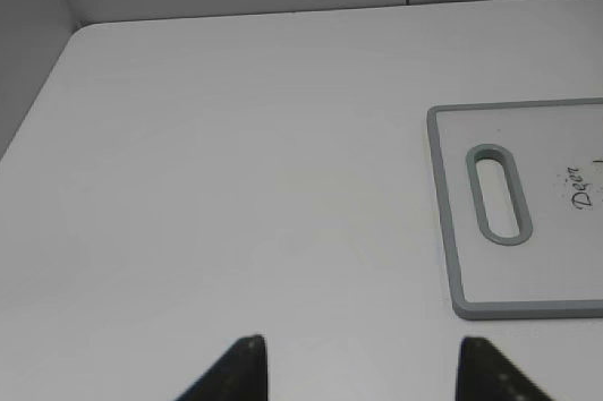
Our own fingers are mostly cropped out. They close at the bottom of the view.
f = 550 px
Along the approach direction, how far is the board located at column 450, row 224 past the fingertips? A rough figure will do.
About 31 centimeters along the axis.
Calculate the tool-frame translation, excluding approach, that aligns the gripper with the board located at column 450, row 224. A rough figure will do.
It's 7 centimeters right and 8 centimeters down.
